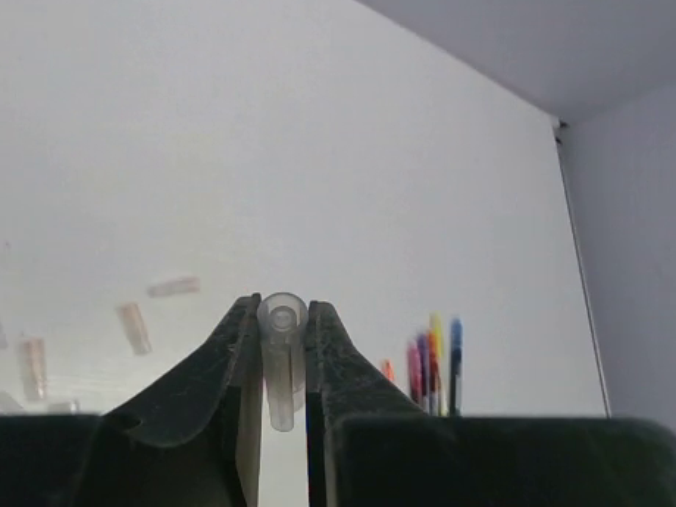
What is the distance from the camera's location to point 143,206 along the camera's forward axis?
15.02 inches

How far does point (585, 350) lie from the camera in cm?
75.9

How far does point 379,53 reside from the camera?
617mm

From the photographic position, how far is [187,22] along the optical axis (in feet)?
1.467

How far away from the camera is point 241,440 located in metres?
0.078

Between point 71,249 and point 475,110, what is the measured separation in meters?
0.539

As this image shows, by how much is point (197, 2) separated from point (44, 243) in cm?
24.4

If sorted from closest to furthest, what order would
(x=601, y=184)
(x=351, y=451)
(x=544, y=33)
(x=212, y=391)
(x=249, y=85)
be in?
(x=351, y=451) < (x=212, y=391) < (x=249, y=85) < (x=544, y=33) < (x=601, y=184)

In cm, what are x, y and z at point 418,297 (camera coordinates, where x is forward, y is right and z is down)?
(55.4, 7.6, 4.2)

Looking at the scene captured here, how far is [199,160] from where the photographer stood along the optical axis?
1.384 ft

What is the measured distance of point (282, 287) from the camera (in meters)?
0.446

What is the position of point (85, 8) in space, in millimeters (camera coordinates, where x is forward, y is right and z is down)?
(389, -176, -172)

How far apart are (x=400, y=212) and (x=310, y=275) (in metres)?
0.143

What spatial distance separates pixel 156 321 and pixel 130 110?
14.8cm

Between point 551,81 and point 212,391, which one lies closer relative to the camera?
point 212,391

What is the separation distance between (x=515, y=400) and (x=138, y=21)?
51.2 cm

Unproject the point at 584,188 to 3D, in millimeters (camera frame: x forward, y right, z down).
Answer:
(884, 371, -98)

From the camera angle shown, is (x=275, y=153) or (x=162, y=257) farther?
(x=275, y=153)

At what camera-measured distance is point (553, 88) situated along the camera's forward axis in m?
0.812

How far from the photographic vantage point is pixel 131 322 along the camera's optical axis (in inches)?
14.01

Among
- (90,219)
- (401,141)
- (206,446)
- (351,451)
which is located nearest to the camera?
(351,451)

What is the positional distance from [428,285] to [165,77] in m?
0.309

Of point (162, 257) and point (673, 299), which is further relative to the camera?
point (673, 299)
